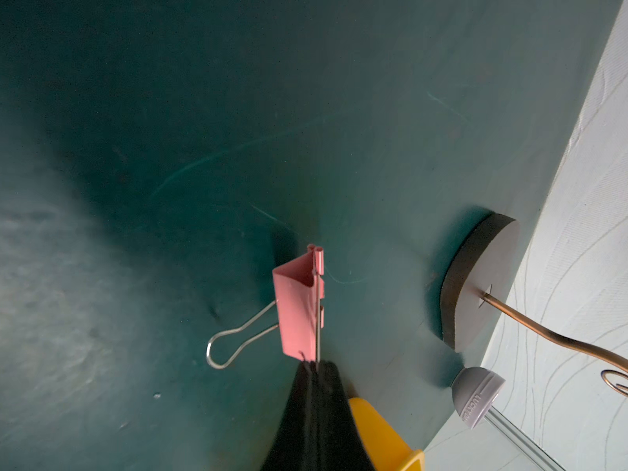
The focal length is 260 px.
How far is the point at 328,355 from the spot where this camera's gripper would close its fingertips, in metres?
0.102

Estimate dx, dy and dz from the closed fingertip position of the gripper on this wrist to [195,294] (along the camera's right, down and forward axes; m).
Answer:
(-0.050, -0.026, 0.012)

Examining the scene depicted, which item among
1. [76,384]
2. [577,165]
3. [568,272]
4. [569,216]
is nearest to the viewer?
[76,384]

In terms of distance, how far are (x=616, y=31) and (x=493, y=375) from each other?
0.506 meters

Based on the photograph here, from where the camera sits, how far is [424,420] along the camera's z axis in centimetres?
52.8

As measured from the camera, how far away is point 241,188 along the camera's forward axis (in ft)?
0.329

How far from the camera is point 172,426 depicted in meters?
0.133

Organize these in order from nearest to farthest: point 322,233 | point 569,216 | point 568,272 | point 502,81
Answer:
point 322,233, point 502,81, point 569,216, point 568,272

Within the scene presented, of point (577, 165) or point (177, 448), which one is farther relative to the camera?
point (577, 165)

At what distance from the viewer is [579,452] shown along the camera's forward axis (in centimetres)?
58.4

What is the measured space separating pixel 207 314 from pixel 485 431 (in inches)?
36.08

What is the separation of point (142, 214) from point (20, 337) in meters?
0.048

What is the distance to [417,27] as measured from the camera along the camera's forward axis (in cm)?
11.5

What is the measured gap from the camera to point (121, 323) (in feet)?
0.315

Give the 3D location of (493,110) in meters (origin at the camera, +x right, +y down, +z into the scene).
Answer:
(0.129, -0.084, 0.184)

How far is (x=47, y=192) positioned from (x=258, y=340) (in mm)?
103

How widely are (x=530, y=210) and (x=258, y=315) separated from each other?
40.5 centimetres

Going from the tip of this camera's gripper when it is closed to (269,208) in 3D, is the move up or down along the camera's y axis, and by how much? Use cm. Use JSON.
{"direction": "up", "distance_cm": 5.9}

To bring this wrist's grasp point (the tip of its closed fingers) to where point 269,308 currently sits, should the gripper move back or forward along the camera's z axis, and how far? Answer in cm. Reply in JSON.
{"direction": "forward", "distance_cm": 4.0}

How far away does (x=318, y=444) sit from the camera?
0.062 metres

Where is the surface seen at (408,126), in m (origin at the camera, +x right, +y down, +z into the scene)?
(0.051, -0.055, 0.139)

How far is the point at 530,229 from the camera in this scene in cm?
40.4

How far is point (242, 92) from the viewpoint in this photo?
86mm

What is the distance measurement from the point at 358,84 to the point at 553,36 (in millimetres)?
198

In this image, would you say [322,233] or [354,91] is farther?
[322,233]

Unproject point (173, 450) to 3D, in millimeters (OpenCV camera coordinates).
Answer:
(-73, 104, 140)

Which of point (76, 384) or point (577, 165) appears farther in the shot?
point (577, 165)
